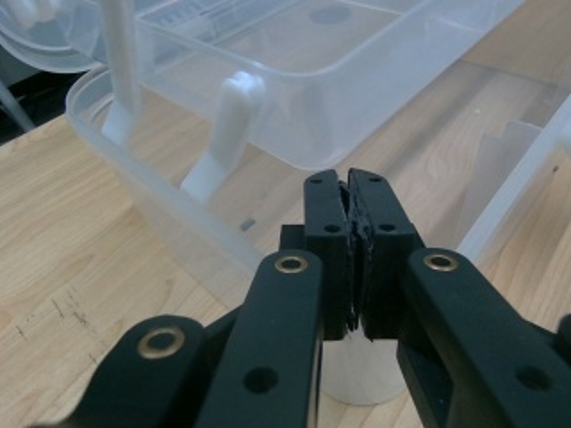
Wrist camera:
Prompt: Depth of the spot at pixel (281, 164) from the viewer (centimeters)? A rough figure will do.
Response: 29 cm.

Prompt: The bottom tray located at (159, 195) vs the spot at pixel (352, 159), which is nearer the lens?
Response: The bottom tray located at (159, 195).

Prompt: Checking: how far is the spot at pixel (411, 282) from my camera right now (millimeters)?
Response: 73 mm.

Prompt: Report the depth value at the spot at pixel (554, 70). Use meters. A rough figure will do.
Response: 0.32 m.

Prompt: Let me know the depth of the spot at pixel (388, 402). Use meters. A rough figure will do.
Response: 0.17 m.

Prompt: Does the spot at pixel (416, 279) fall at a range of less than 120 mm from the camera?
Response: Yes.

